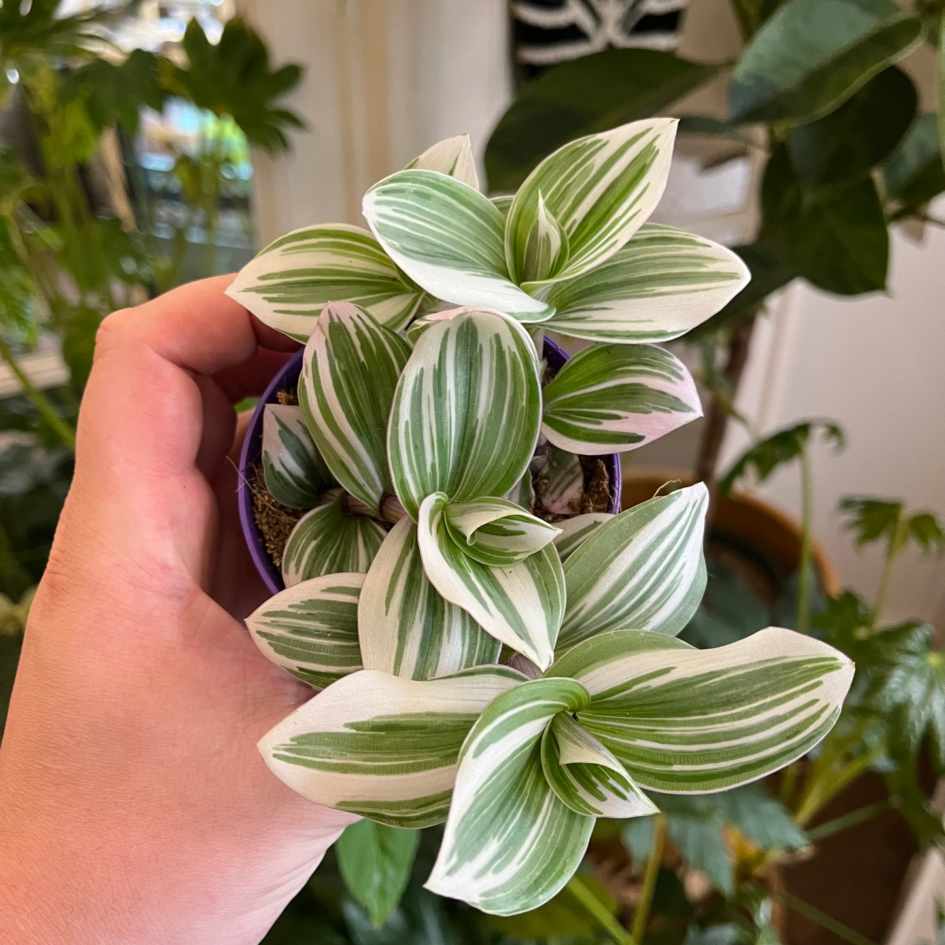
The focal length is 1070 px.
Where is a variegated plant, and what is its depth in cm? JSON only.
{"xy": [462, 534], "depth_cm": 15.3}
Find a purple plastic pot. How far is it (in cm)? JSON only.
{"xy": [256, 452], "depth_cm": 19.4}
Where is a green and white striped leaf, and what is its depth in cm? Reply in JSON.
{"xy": [708, 704], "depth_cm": 14.3}
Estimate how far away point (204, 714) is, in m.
0.189
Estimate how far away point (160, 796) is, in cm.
18.6
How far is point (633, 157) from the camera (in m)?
0.160
